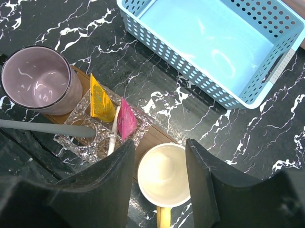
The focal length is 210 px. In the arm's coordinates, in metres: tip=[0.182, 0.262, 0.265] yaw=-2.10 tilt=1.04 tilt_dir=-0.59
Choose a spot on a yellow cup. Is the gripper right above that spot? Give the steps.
Yellow cup: pixel (165, 175)
Where the gripper would land: (147, 146)
Gap right in the image ≈ 0.019 m
Gap up in the image ≈ -0.038 m
Image right, in the arm's axes = (cos(yaw), sin(yaw)) = (cos(-2.10), sin(-2.10)) = (-0.505, -0.863)
Image up, in the arm's axes = (-sin(yaw), cos(yaw)) = (0.863, -0.505)
Move = gap right × image right + gap up × image up = 0.019 × (-0.505, -0.863) + (-0.038) × (0.863, -0.505) = (-0.042, 0.003) m
New position = tip + move = (0.182, 0.262) + (-0.042, 0.003) = (0.140, 0.265) m
Distance to move = √((-0.042)² + 0.003²) = 0.042 m
Lined up (within 0.02 m)? 0.042 ≥ 0.02, so no
